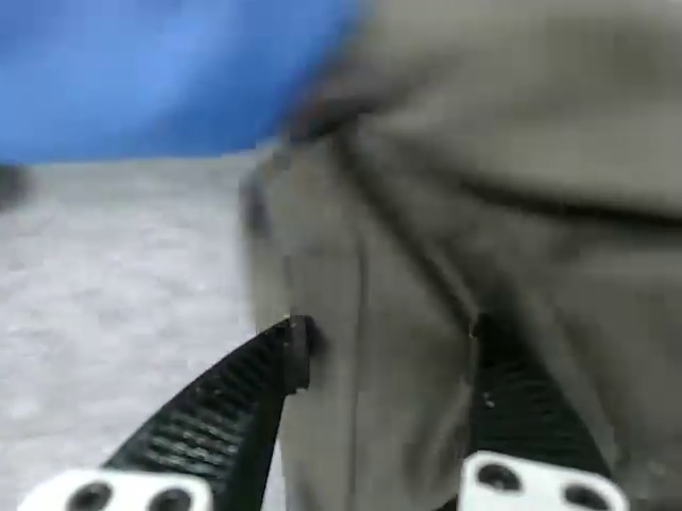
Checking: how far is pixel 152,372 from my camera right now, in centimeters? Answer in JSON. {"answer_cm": 13.6}
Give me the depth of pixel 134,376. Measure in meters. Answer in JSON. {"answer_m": 0.136}
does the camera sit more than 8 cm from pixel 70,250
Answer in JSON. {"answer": true}
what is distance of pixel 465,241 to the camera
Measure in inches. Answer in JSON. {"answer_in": 4.8}
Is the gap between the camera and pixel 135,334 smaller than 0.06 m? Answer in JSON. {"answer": false}
